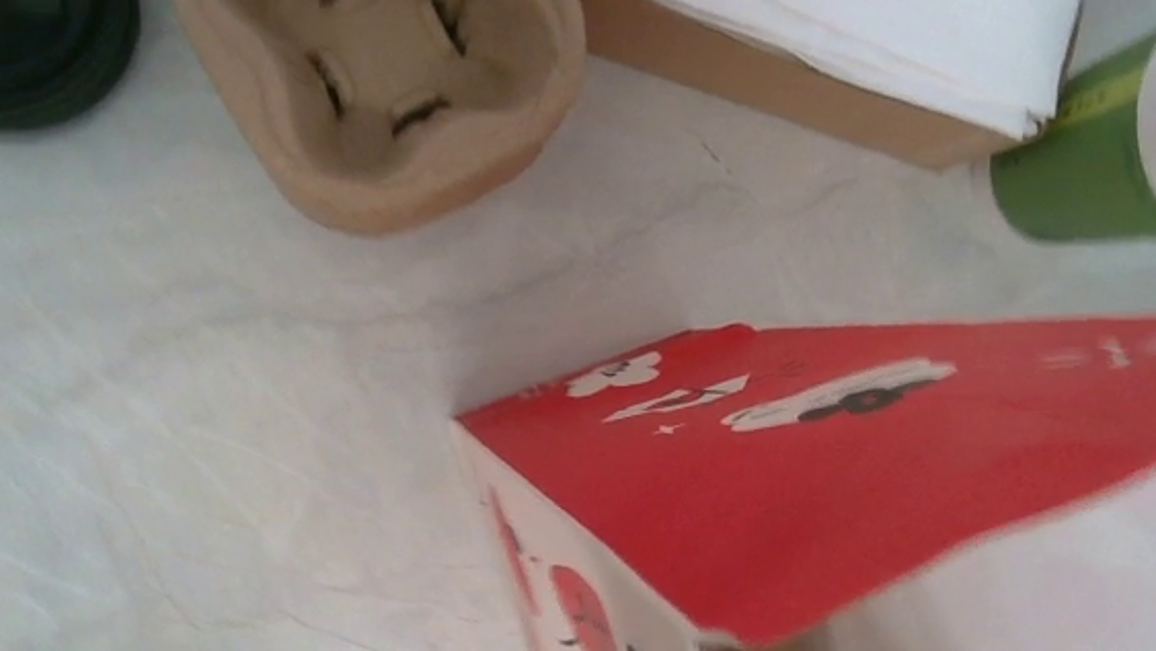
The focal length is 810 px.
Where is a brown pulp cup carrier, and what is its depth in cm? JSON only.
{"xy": [397, 81], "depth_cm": 26.5}
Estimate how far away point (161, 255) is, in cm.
29.8
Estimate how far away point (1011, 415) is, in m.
0.105
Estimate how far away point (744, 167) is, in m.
0.345
